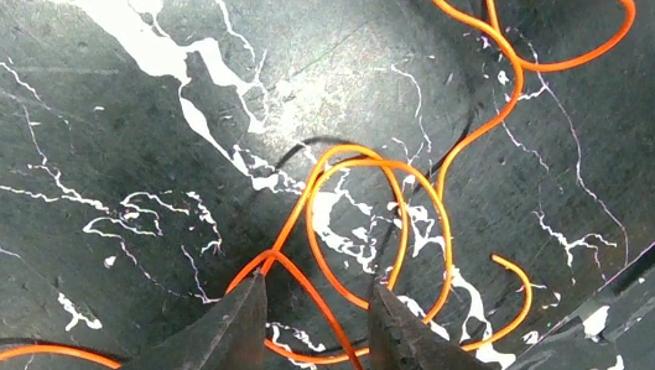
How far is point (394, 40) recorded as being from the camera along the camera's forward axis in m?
0.165

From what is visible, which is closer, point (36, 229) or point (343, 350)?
point (36, 229)

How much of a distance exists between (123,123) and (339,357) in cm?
10.6

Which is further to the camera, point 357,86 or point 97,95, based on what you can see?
point 357,86

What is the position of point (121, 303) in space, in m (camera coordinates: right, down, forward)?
(-0.063, 0.036, 0.160)

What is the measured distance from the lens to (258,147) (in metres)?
0.161

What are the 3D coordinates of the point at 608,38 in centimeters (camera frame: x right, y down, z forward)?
(9.6, -5.0, 18.8)

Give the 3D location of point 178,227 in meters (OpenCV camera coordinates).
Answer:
(-0.044, 0.013, 0.159)

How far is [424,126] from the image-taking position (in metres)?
0.175

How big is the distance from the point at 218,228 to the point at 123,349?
49mm

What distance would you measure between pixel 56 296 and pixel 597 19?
0.637ft

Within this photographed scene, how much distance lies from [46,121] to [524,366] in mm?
198

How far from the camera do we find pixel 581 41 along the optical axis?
0.605 ft

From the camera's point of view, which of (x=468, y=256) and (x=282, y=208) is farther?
(x=468, y=256)

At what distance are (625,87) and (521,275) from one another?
0.253 ft

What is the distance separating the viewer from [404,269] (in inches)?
7.36

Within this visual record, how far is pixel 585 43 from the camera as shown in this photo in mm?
185

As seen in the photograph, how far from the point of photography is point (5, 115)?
0.139m

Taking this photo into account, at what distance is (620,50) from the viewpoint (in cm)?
19.0

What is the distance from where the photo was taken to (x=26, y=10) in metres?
0.135

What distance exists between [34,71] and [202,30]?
0.146 feet

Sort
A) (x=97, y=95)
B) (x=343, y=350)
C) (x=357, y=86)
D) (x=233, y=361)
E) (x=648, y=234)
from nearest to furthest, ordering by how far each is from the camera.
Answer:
(x=233, y=361) → (x=97, y=95) → (x=357, y=86) → (x=343, y=350) → (x=648, y=234)

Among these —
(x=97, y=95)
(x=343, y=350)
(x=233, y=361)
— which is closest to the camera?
(x=233, y=361)
